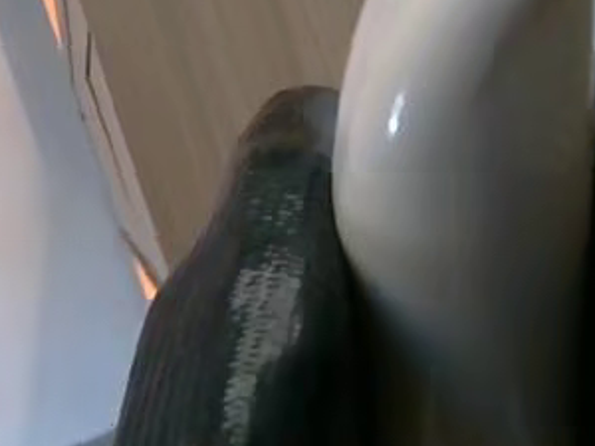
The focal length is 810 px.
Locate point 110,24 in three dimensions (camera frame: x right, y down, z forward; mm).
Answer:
(-176, -188, 759)

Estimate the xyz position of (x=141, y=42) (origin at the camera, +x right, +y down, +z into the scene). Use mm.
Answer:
(-148, -172, 766)

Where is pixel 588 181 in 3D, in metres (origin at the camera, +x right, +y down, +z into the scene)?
(0.022, -0.003, 0.060)

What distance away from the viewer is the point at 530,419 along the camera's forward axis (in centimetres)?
6.8

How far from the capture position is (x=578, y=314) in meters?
0.065

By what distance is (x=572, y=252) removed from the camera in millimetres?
62

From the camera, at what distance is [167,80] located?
774mm

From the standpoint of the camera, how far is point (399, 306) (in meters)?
0.063

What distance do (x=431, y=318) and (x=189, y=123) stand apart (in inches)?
28.94

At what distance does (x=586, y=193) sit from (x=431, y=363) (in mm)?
18

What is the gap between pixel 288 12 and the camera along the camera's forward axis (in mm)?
792

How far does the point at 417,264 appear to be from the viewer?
61 mm

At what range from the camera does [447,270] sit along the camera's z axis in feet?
0.198

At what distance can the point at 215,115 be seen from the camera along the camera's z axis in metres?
0.786
